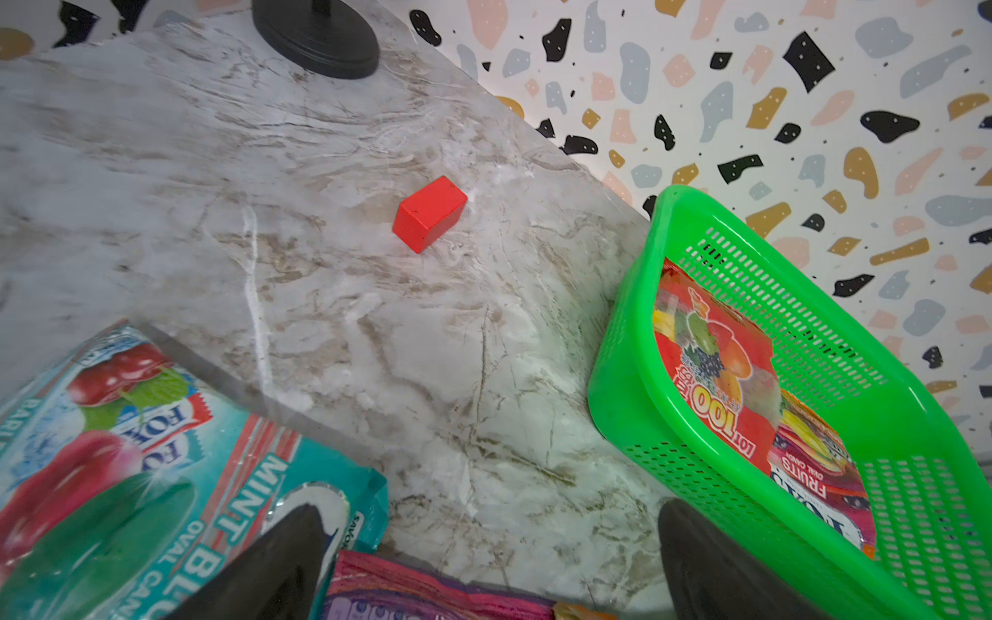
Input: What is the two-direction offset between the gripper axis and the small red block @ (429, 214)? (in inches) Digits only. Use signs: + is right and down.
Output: (-1.8, -1.5)
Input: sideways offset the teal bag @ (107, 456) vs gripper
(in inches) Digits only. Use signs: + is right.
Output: -5.7
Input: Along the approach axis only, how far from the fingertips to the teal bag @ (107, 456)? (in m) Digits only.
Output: 0.033
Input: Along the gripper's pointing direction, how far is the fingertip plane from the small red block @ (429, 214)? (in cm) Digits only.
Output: 20.2
